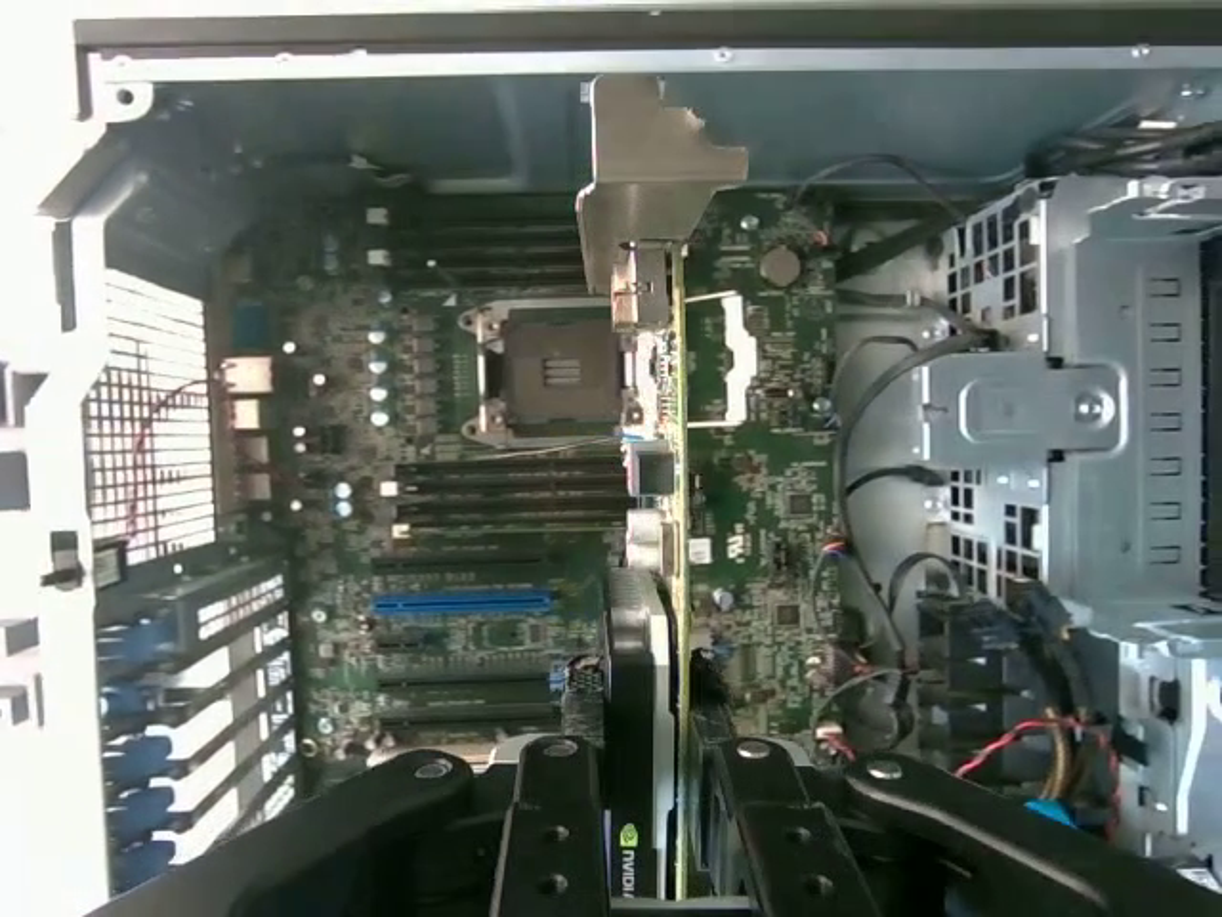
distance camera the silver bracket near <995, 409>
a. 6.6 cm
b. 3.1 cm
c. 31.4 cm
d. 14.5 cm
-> c
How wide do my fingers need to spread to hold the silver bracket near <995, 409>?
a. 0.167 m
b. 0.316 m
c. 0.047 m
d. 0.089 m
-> c
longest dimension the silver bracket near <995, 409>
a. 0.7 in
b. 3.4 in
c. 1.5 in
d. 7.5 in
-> b
